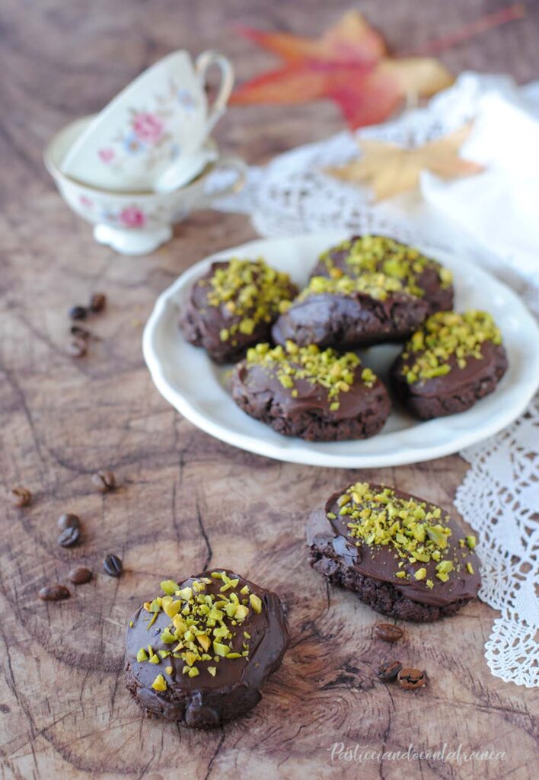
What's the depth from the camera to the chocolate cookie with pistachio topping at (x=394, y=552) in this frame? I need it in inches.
18.8

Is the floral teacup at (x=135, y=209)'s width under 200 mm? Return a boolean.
true

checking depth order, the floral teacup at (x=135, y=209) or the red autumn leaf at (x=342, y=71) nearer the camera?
floral teacup

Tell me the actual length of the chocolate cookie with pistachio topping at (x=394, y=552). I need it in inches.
2.8

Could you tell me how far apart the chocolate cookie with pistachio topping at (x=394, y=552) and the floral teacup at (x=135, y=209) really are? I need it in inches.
10.0

